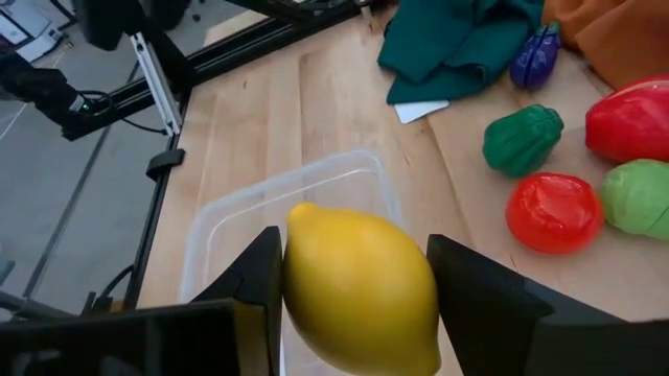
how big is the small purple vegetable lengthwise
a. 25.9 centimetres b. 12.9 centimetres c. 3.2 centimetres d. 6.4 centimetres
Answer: d
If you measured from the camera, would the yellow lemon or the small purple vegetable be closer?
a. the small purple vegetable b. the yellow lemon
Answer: b
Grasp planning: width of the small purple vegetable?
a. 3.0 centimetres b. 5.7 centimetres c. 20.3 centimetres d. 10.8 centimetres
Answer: a
